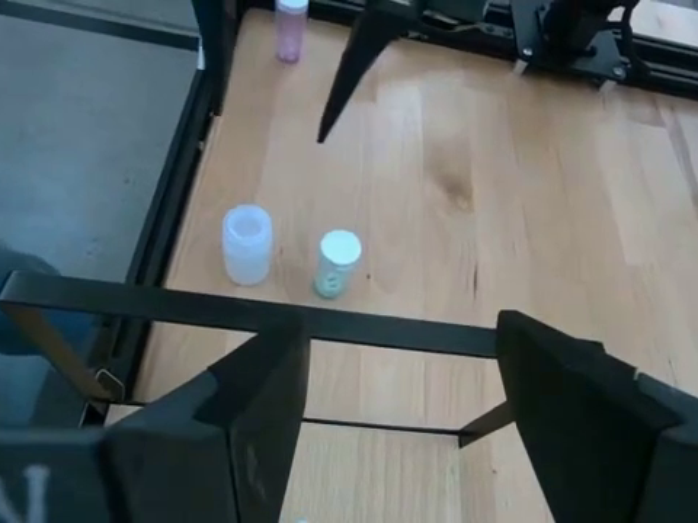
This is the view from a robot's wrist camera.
depth of the point at (217, 350) Answer: The photo places the point at (217, 350) at a depth of 322 mm.
What's nearer the camera in this picture, the point at (371, 160) or the point at (390, 392)? Answer: Checking the point at (371, 160) against the point at (390, 392), the one with less depth is the point at (390, 392).
Which of the point at (668, 48) and the point at (455, 227) is the camera farther from? Answer: Of the point at (668, 48) and the point at (455, 227), the one with the larger depth is the point at (668, 48).
Which one's nearer, the point at (7, 148) or the point at (217, 141)? Answer: For the point at (7, 148) versus the point at (217, 141), closer to the camera is the point at (217, 141).
Estimate the real-world distance between the point at (7, 148) and the point at (390, 392). Answer: The actual distance between the point at (7, 148) and the point at (390, 392) is close to 1459 mm.
